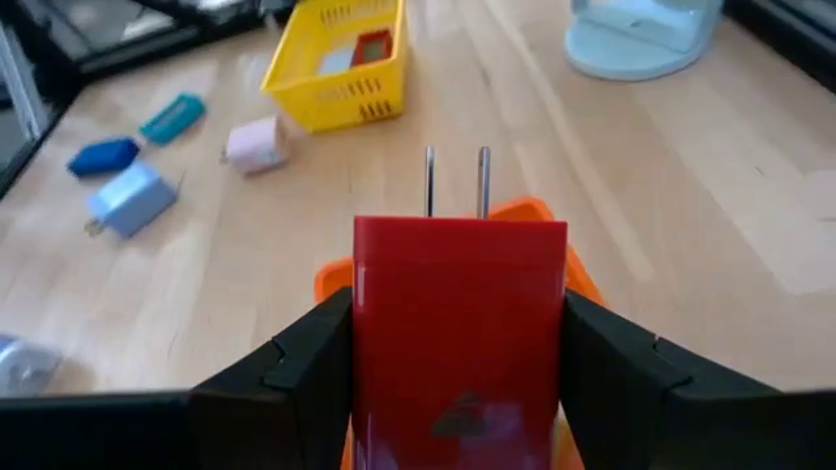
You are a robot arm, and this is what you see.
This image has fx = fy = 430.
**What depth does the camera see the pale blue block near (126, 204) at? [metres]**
0.338 metres

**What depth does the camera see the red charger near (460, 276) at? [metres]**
0.083 metres

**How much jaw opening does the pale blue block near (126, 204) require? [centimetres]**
5.8 centimetres

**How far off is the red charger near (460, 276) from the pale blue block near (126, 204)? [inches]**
13.9 inches

